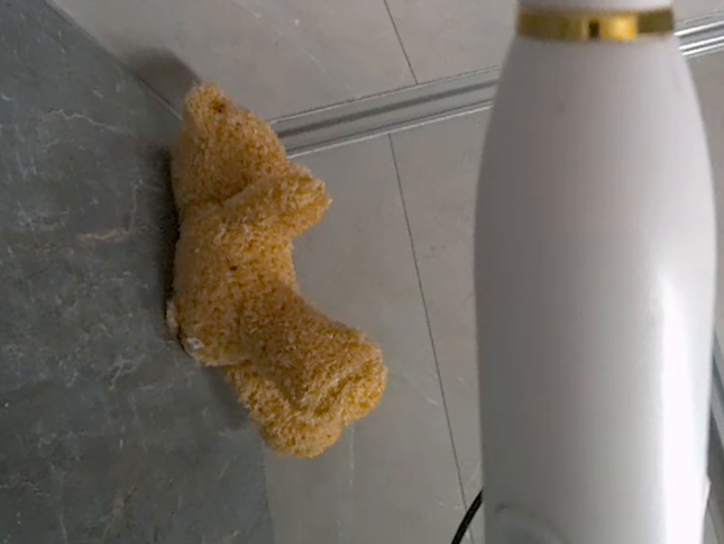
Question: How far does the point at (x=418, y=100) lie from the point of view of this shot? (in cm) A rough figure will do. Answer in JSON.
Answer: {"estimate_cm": 91}

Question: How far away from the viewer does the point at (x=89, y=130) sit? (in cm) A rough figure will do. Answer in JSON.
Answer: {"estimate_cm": 64}

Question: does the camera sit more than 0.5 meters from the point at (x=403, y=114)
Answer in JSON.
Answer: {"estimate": true}

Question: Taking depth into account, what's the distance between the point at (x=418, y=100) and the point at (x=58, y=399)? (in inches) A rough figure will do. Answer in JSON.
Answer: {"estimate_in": 20}

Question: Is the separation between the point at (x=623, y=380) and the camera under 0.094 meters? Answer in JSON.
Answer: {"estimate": true}

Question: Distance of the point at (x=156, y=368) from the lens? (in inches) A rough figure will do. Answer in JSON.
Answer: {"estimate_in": 26}

